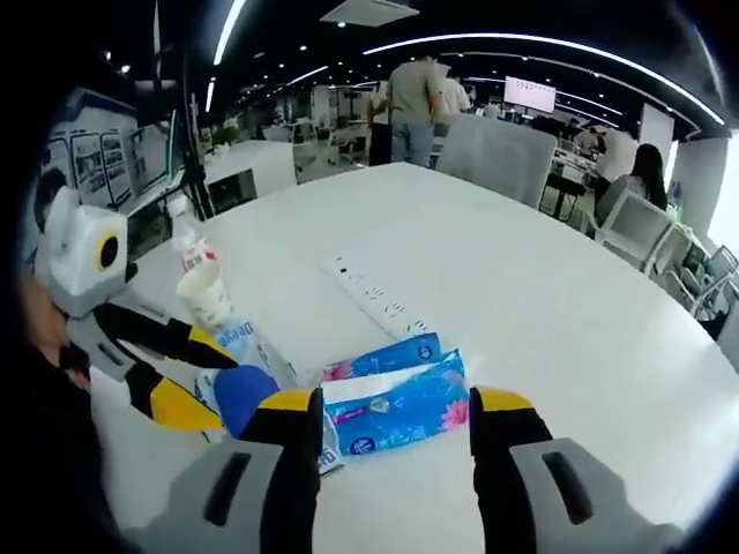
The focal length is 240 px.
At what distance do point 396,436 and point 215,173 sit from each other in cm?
223.0

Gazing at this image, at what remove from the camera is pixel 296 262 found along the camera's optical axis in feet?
1.356

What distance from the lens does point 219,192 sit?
1.696 meters

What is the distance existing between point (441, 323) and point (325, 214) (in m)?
0.404

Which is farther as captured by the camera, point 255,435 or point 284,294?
point 284,294

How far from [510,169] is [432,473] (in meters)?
0.978

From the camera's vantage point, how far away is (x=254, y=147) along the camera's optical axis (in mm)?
2029

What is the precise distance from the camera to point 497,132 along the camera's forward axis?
79.1 centimetres

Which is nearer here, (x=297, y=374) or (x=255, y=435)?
(x=255, y=435)

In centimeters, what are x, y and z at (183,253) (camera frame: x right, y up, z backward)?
(-29.1, 4.0, -24.8)

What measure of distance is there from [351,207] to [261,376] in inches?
18.64

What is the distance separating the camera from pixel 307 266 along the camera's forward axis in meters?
0.405

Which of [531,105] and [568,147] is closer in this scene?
[531,105]

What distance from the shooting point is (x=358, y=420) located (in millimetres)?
188

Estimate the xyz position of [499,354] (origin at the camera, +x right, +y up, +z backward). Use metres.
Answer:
(0.136, -0.092, -0.276)

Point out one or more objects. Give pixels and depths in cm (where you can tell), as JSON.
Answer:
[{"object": "clear plastic bottle", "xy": [191, 246]}, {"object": "tissue pack", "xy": [393, 398], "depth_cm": 19.5}, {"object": "cup", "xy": [209, 294], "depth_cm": 23.7}]

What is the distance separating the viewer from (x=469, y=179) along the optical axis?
0.922m

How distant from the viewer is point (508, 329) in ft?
1.009
